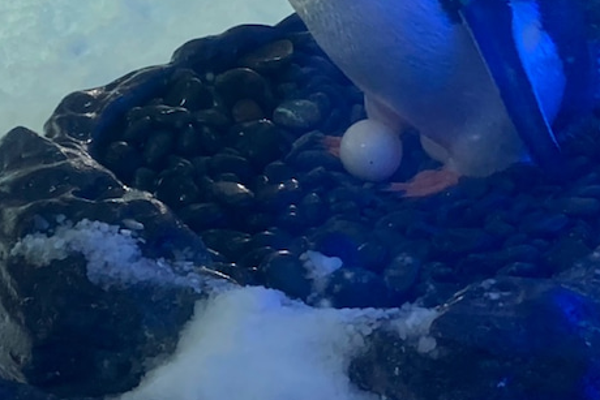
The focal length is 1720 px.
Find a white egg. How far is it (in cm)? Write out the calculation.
Location: (371, 150)
Endpoints: (345, 133), (397, 168)
Span in the image = √((397 - 345)² + (168 - 133)²) = 63 px
True span ≈ 6.3 cm
Distance = focal length × true span / span in the image = 1720 × 6.3 / 63 = 172.0 cm
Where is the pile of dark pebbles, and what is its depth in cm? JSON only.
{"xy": [390, 236], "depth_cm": 161.1}
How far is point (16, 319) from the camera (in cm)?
152.6
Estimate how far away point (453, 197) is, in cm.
168.0
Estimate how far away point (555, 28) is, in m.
1.686
